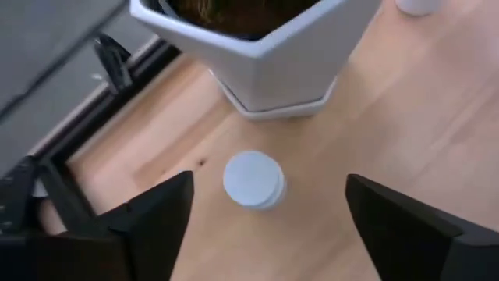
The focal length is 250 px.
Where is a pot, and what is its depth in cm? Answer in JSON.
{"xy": [265, 55], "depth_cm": 11.2}
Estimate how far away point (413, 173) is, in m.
0.211
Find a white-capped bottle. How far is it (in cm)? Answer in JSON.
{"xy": [253, 179], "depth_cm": 16.9}
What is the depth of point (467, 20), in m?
0.234
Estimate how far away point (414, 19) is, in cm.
24.5
